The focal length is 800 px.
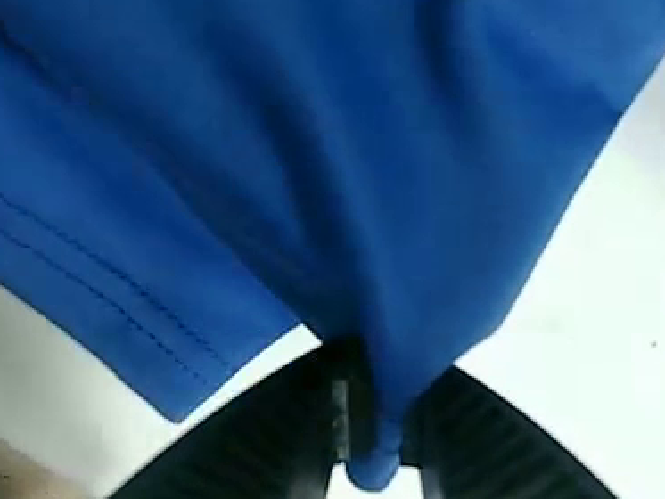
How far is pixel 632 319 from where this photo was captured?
180 millimetres

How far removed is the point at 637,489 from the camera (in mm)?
198

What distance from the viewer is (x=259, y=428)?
11.2 cm

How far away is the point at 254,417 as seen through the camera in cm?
11.4

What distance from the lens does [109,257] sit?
0.585 ft

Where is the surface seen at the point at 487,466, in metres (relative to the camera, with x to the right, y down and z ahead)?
(0.020, 0.028, 0.101)

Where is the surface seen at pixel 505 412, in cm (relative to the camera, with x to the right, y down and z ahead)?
(2.5, 2.3, 11.2)

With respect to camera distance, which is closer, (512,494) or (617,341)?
(512,494)

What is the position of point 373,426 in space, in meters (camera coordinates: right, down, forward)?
(0.007, 0.029, 0.132)

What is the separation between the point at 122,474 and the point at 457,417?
0.122m

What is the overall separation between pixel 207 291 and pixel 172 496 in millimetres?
86

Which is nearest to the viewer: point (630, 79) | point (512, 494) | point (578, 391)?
point (512, 494)

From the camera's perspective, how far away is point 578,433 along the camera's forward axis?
0.193 meters

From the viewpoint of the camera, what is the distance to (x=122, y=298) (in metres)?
0.181

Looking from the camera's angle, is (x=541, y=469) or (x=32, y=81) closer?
(x=541, y=469)

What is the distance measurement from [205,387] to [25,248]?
49 mm

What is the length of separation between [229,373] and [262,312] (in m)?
0.017

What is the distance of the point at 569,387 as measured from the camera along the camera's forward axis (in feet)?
0.617

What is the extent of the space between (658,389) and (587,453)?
0.96 inches

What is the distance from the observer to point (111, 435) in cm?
20.3

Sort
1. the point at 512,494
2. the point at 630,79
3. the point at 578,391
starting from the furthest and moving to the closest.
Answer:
the point at 578,391 → the point at 630,79 → the point at 512,494

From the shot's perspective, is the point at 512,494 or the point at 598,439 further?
the point at 598,439

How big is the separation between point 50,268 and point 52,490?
6.5 centimetres
